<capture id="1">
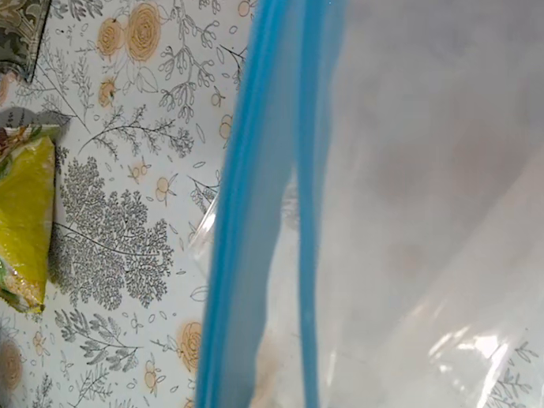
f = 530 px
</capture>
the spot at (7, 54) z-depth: 46 centimetres.
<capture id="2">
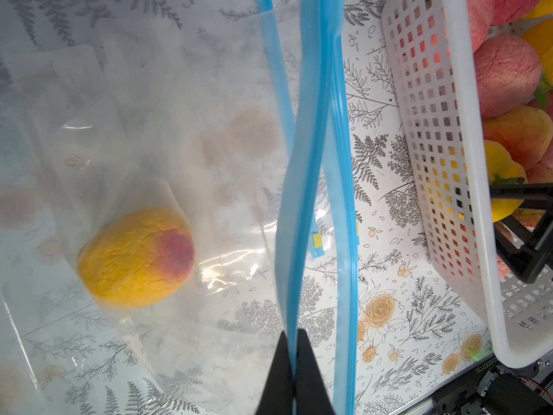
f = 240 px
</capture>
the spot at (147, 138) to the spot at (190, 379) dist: 22 centimetres.
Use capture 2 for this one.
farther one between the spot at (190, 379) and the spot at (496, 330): The spot at (190, 379).
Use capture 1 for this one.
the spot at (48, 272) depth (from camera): 46 centimetres.
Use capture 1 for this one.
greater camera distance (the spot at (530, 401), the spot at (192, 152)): The spot at (192, 152).
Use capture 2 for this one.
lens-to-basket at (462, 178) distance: 17 centimetres.
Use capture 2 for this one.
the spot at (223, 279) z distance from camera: 23 centimetres.
